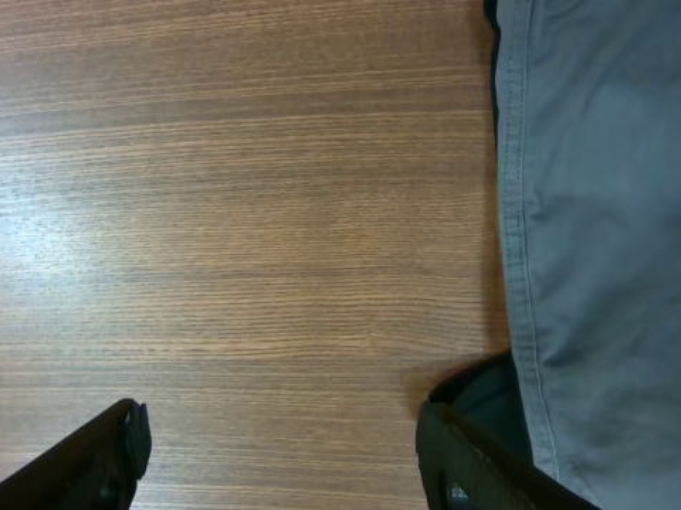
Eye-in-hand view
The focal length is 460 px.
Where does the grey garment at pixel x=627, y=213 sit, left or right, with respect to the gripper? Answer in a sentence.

In the photo, the grey garment at pixel x=627, y=213 is found to the right of the gripper.

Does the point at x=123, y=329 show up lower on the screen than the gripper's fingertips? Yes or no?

No.

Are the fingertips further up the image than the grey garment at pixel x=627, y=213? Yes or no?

No.

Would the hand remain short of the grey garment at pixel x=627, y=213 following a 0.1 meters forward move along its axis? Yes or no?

Yes

